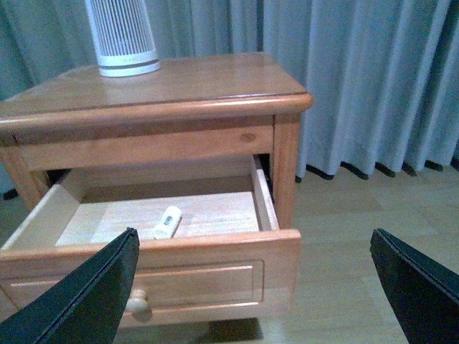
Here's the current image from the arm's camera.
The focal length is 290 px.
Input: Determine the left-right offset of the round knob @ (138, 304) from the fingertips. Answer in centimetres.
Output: 11.0 left
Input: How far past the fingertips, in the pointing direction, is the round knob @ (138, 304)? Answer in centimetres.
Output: 12.4
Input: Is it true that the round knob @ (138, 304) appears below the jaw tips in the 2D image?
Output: yes
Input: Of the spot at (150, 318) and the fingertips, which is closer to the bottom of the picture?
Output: the spot at (150, 318)
